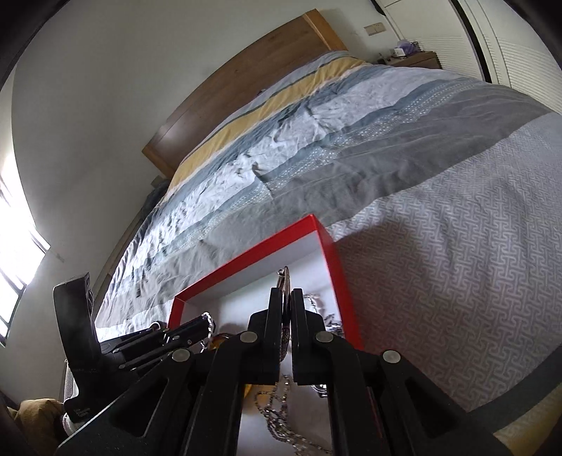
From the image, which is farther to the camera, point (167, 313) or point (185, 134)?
point (185, 134)

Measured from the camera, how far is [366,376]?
0.208ft

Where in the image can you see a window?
(14, 252)

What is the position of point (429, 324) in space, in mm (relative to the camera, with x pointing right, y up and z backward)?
(85, -51, -101)

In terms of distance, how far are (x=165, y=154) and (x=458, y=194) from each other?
80.85 inches

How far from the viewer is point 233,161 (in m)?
0.74

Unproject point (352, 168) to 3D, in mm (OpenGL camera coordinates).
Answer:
(82, 87, -249)

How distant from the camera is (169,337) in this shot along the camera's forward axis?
17.0 centimetres

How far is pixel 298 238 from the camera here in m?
0.19

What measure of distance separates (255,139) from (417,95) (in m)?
0.61

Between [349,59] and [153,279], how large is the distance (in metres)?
1.33

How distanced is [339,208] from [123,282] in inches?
38.65

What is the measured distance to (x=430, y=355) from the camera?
9.0cm

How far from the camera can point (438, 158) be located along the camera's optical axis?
171 millimetres

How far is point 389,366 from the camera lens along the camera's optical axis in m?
0.06

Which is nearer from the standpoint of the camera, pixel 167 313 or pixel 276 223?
pixel 276 223

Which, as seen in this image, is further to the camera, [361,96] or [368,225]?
[361,96]

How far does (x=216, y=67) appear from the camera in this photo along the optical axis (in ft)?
3.81
